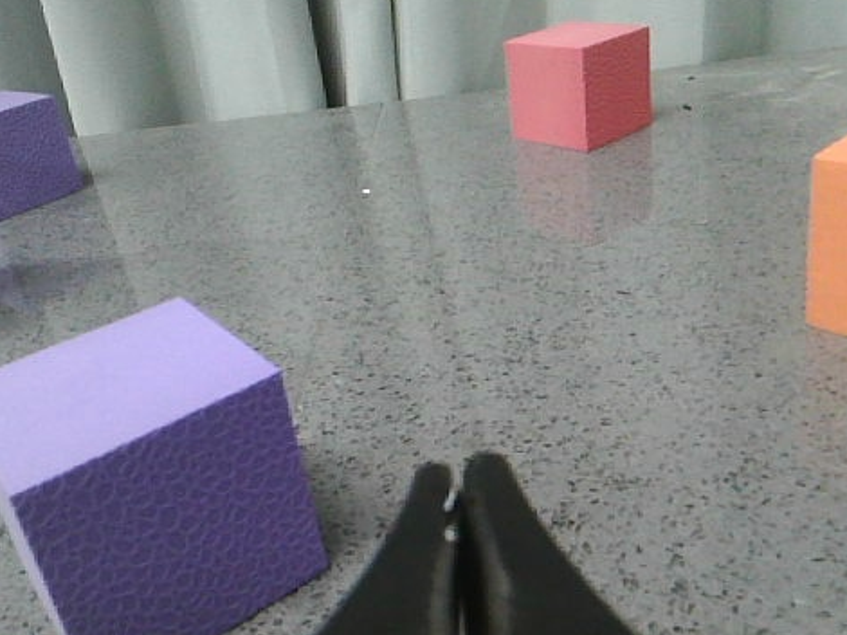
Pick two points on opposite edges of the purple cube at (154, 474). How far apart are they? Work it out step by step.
Physical span ≈ 8.4 cm
Edges: (93, 330), (221, 632)
Span in pixels = √((221 − 93)² + (632 − 330)²) = 328 px
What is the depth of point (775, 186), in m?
0.434
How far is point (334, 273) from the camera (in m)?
0.402
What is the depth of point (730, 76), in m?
0.625
